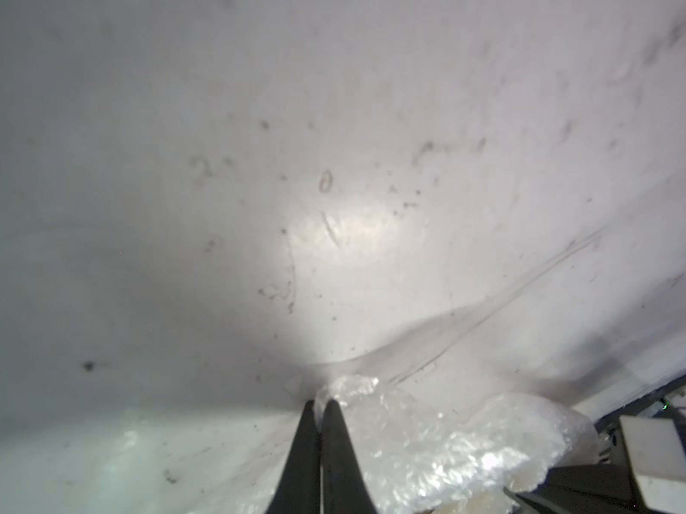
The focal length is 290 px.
Is pixel (428, 210) more than 1 in from where the picture was taken? Format: JSON
Answer:
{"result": true}
Depth-wise, pixel (41, 452) or pixel (261, 433): which comes first? Format: JSON
Answer:
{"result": "pixel (41, 452)"}
What is the distance between the camera and pixel (257, 235) in inches? Format: JSON
Answer:
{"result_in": 2.1}
5.9 in — is pixel (253, 287) closer than that to the camera? Format: JSON
Answer:
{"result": true}
what is distance between pixel (559, 22) and pixel (257, 235)
Measure in inches. Format: JSON
Answer:
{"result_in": 2.4}
Who's closer to the camera, pixel (396, 262) or pixel (559, 22)? Format: JSON
Answer:
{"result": "pixel (559, 22)"}
